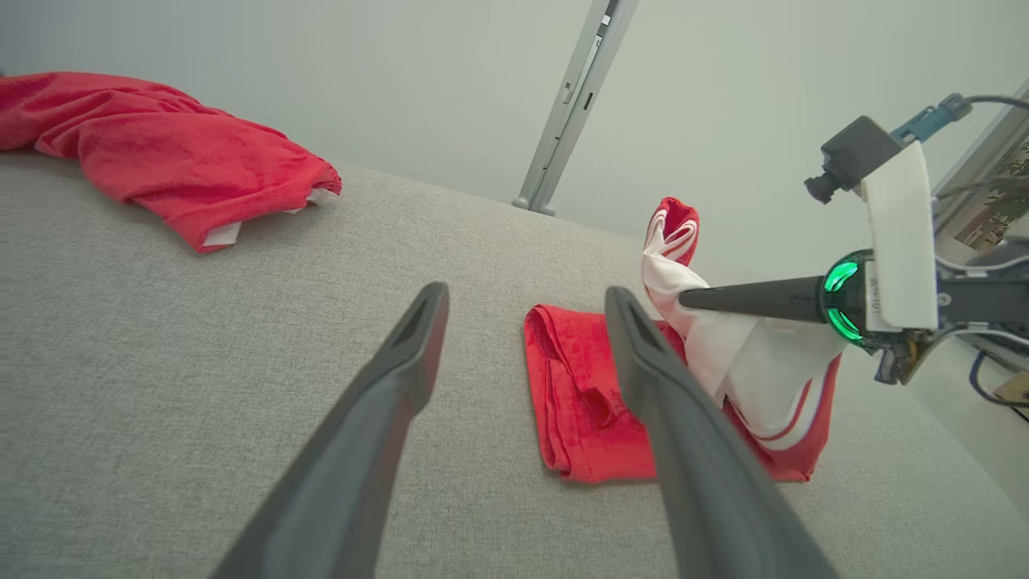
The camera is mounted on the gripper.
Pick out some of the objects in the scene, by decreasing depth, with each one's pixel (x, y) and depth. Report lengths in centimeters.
1. red cloth: [198, 167]; 26.3 cm
2. red cloth: [587, 433]; 25.4 cm

